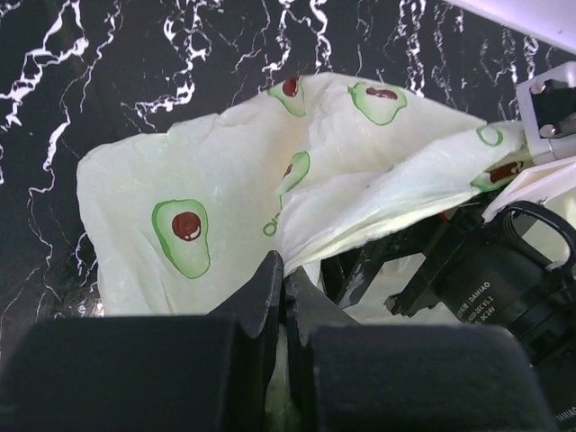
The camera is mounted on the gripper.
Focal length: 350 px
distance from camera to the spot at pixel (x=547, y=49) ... 0.55 meters
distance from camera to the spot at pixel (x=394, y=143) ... 0.21 meters
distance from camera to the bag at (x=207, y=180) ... 0.32 meters
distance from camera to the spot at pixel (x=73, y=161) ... 0.31 meters
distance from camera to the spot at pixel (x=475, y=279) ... 0.18 meters
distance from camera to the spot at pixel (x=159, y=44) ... 0.36 meters
